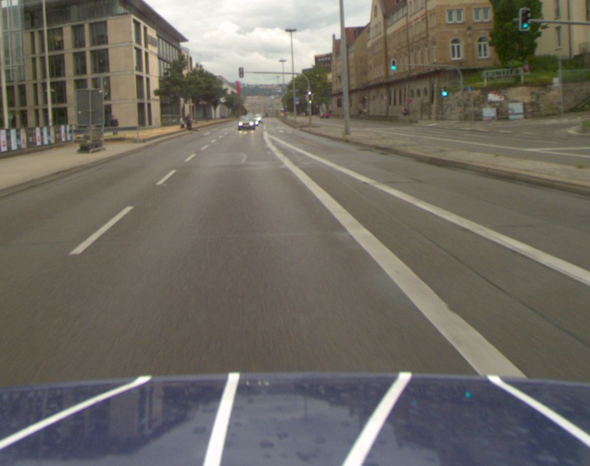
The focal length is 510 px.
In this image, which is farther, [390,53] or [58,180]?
[390,53]

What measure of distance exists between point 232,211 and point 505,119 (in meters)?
42.2

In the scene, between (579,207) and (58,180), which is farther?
(58,180)

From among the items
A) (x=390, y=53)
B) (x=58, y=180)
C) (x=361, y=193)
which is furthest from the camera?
(x=390, y=53)

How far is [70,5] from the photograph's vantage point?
6377cm

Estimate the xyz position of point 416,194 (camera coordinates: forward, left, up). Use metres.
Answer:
(10.13, -2.25, 0.78)

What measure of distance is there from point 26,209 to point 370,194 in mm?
6665

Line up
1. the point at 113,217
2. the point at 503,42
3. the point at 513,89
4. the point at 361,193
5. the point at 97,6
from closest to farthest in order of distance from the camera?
the point at 113,217 → the point at 361,193 → the point at 513,89 → the point at 503,42 → the point at 97,6

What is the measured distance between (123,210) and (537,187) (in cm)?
796

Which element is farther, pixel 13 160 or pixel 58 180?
pixel 13 160

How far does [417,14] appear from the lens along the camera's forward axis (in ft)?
199

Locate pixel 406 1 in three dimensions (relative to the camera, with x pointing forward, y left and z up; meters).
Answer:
(65.02, -14.76, 30.68)

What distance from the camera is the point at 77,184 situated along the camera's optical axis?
41.5 feet

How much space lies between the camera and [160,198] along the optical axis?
10.2 m

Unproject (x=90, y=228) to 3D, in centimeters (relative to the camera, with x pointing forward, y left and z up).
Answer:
(772, 321, 6)

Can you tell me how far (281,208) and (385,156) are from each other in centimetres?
1002

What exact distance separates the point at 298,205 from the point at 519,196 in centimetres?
404

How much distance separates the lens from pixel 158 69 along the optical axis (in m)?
71.9

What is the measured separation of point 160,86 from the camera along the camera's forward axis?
73.2m

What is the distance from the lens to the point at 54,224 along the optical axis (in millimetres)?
7975

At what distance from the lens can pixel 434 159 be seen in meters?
15.2

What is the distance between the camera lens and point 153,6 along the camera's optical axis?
7105 cm

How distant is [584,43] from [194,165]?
47.0 metres
